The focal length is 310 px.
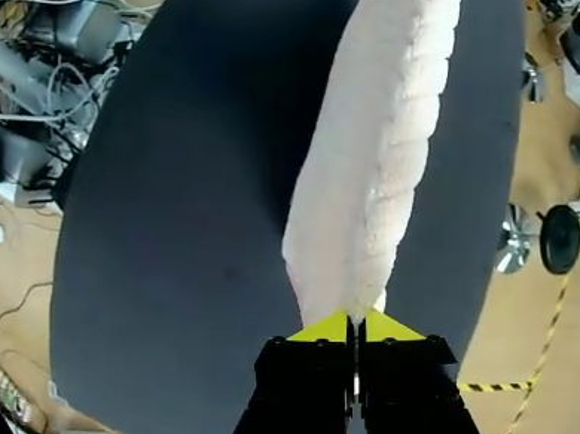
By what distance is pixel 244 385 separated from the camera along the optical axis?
408mm

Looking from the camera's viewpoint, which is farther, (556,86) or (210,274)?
(556,86)

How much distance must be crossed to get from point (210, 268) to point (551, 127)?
180.6 cm

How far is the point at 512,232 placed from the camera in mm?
1181

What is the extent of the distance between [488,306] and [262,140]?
4.383 feet

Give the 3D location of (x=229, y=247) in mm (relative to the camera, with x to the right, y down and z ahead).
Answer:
(-81, 40, 411)

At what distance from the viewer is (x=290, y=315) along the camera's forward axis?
0.42 metres

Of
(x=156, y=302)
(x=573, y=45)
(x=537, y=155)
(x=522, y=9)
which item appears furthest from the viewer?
(x=537, y=155)

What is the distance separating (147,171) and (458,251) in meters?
0.48

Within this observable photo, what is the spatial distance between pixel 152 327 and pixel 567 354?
2211mm

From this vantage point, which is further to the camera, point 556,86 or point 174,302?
point 556,86

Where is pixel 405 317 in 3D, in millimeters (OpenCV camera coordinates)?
(167, 154, 432)

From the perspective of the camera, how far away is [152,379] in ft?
1.30

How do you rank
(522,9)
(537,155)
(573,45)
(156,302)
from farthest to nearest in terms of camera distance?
(537,155) → (573,45) → (522,9) → (156,302)

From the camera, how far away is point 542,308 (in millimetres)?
1236

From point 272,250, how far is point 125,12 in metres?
1.22

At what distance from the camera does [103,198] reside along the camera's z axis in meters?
0.40

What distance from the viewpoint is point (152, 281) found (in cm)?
40.1

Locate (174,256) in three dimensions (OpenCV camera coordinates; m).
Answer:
(-0.158, 0.053, 0.404)

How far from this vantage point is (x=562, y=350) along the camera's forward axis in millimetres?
1252

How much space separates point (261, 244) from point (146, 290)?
0.18m

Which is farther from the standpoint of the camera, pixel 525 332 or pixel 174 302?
pixel 525 332

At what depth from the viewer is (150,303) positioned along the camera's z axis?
0.40 m
